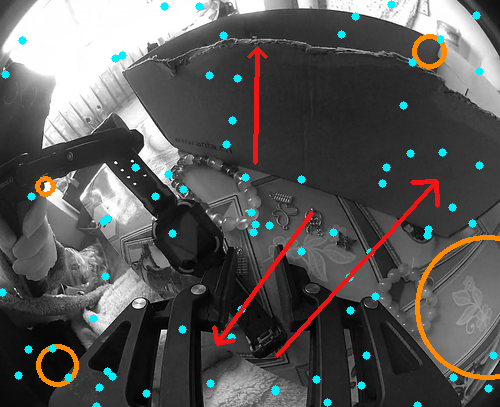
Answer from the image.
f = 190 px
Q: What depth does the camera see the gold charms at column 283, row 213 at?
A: 14.4 centimeters.
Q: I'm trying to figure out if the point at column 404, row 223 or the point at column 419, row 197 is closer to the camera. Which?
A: That's the point at column 419, row 197.
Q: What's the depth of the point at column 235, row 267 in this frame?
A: Roughly 10.2 centimeters from the viewpoint.
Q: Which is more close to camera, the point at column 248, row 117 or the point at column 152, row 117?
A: The point at column 248, row 117 is in front.
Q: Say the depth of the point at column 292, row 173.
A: 13.5 centimeters.
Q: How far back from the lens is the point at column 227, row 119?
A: It's roughly 11.3 centimeters from the lens.
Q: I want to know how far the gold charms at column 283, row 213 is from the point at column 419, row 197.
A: They're about 9.8 centimeters apart.
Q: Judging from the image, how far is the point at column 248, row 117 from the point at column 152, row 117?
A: The distance is about 11.6 centimeters.
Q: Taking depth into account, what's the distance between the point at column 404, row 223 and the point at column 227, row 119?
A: They're about 15.0 centimeters apart.
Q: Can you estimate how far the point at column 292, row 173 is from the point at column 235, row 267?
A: My estimate is 7.6 centimeters.
